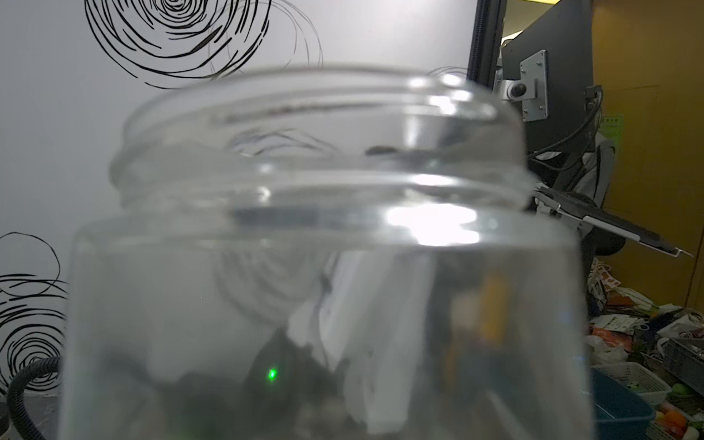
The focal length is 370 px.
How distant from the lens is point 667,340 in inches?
88.70

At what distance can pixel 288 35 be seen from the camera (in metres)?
0.64

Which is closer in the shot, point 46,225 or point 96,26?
point 96,26

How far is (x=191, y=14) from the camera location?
0.60 meters

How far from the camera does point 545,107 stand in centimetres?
68.6

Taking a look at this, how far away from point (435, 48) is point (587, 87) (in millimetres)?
265

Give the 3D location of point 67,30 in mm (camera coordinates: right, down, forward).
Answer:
(-481, -300, 566)

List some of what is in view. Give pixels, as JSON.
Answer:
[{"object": "jar", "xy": [309, 265]}]

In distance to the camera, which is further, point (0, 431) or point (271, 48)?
point (271, 48)

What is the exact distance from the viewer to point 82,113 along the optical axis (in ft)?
1.96

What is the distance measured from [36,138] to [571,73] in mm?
892

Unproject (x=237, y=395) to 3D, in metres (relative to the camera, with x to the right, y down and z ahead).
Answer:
(-0.026, 0.036, 0.081)

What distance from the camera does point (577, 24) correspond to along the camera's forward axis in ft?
1.87

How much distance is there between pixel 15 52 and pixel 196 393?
0.77 m

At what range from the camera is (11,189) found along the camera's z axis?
597 millimetres

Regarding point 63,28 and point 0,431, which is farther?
point 63,28

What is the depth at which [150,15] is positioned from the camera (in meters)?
0.59

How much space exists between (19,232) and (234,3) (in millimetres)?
544
